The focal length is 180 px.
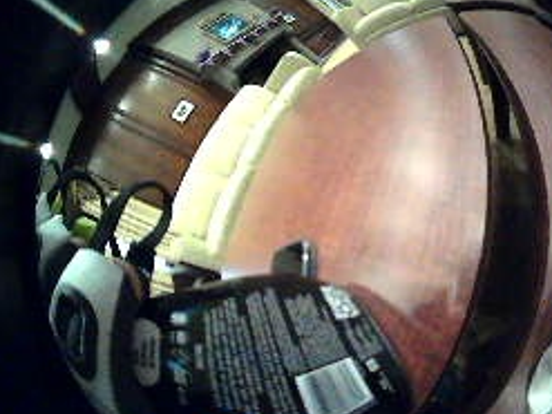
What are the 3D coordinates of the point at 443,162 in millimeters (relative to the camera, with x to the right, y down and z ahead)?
(116, -35, 89)

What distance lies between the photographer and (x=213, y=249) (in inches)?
34.14

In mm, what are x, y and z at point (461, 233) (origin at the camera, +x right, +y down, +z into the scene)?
(103, 15, 65)

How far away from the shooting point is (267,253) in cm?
29.0

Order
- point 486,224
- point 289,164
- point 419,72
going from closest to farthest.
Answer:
point 486,224 → point 419,72 → point 289,164

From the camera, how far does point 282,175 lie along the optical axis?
1.207 feet

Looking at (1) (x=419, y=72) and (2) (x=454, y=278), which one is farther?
(1) (x=419, y=72)

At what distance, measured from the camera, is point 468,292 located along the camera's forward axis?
0.049m

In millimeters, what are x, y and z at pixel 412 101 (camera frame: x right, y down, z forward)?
(136, -117, 135)

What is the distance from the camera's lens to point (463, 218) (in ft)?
0.217

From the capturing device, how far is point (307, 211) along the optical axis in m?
0.231

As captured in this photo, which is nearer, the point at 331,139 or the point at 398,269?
the point at 398,269

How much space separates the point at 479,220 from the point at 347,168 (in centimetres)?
14.8

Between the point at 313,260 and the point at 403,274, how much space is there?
9.4 centimetres

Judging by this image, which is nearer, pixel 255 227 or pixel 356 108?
pixel 356 108

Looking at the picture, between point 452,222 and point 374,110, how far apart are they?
180 mm

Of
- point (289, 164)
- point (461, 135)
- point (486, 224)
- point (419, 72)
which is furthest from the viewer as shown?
point (289, 164)

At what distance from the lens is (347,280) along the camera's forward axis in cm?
13.2

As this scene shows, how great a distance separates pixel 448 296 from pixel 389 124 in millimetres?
173

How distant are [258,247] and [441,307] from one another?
0.986ft

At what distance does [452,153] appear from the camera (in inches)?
3.28

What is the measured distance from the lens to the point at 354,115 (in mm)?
228

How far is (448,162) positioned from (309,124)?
0.327 m
